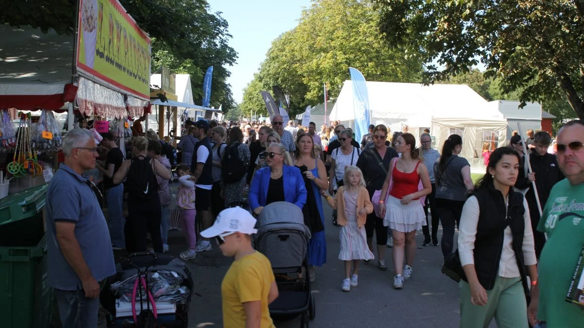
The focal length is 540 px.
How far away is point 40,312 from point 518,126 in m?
5.26

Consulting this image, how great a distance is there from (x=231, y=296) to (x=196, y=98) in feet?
146

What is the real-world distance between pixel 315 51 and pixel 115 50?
140 feet

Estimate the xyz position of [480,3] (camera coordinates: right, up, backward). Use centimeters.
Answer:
(379, 322, -1075)

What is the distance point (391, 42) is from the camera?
13.5 m

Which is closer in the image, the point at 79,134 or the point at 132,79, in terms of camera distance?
the point at 79,134

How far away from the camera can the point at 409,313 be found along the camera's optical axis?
596 cm

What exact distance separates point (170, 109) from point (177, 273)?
21.2m

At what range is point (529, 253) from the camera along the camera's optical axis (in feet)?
11.9

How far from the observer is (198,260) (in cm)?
810

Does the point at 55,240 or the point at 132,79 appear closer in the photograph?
the point at 55,240

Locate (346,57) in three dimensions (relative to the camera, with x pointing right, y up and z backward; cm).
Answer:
(460, 898, -4531)

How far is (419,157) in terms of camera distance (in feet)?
23.1

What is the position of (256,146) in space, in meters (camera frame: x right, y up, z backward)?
(-0.63, 0.30, -9.54)

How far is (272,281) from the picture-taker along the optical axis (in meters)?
3.05

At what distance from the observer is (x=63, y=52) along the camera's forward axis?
862 cm

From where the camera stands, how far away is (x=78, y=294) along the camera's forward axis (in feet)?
12.3

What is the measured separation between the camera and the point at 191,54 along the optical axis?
43.1 m

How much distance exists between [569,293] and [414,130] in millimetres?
24846

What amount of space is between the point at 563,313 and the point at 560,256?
0.29 m

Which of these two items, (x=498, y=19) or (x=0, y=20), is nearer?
(x=0, y=20)

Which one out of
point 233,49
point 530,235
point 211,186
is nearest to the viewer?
point 530,235

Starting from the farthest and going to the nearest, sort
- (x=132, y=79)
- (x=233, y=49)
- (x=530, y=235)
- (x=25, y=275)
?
(x=233, y=49)
(x=132, y=79)
(x=25, y=275)
(x=530, y=235)
